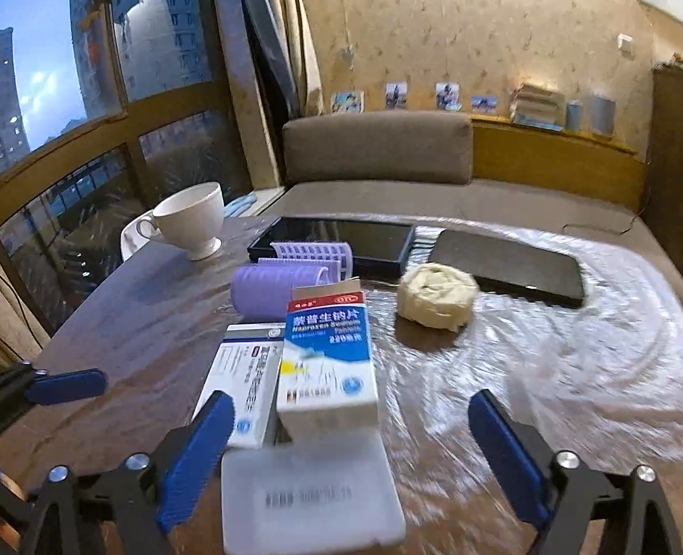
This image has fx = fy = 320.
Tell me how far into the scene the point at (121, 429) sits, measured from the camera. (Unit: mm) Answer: 171 millimeters
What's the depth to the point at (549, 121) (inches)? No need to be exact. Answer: 47 inches
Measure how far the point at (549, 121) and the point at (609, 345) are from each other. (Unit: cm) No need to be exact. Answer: 155 centimeters
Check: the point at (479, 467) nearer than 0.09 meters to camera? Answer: No
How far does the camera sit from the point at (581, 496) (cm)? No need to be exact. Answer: 4 centimeters
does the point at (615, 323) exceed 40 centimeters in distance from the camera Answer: No
